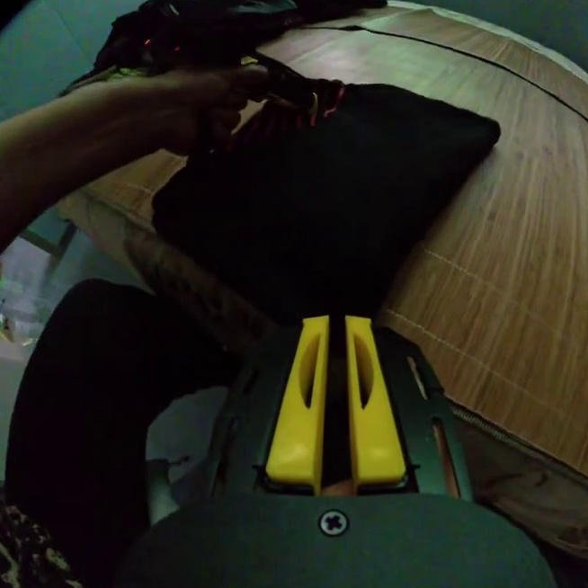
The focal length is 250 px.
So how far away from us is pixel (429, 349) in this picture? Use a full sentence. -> Seen from the camera, pixel (429, 349) lies at a depth of 14.8 centimetres.
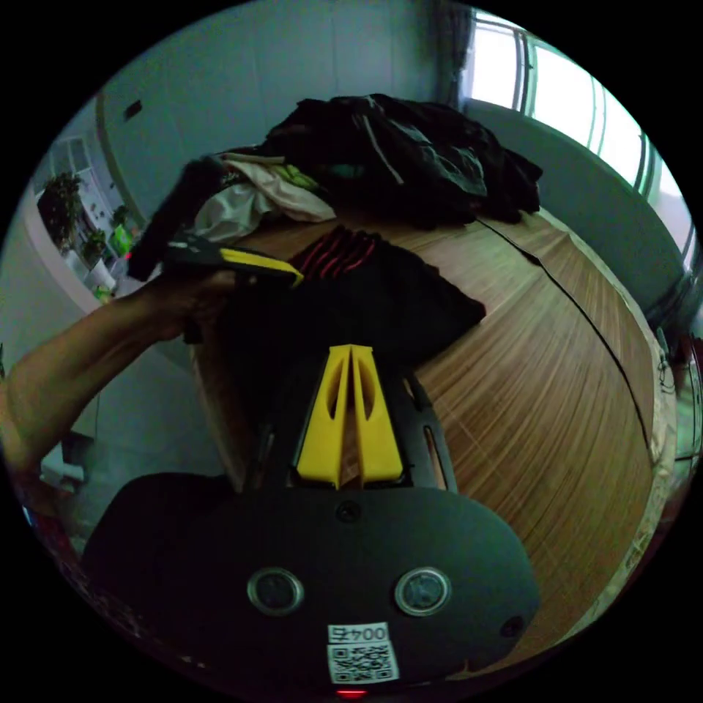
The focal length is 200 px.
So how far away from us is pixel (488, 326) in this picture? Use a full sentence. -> Seen from the camera, pixel (488, 326) lies at a depth of 25.3 centimetres.
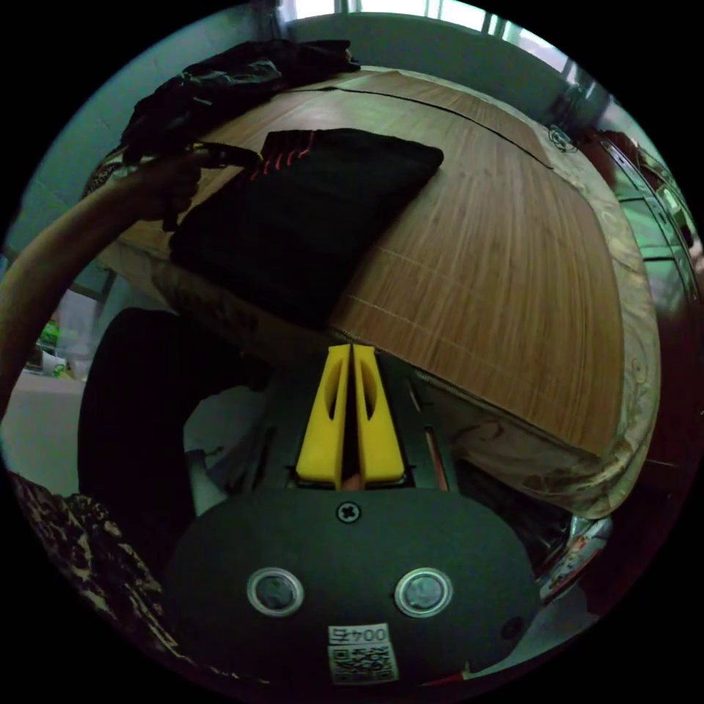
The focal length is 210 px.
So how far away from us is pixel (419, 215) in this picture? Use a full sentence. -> Seen from the camera, pixel (419, 215) lies at a depth of 18.8 centimetres.
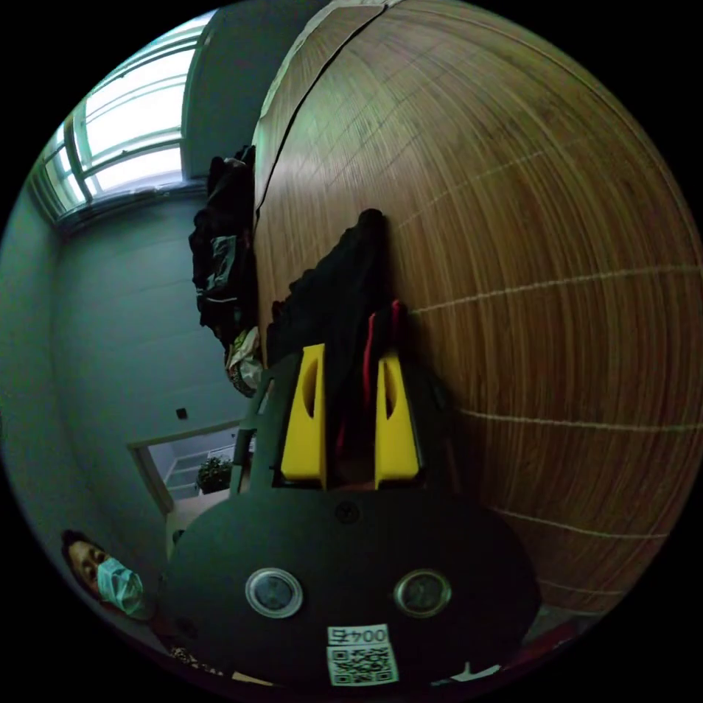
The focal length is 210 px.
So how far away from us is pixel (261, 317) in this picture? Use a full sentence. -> Seen from the camera, pixel (261, 317) lies at a depth of 74.7 centimetres.
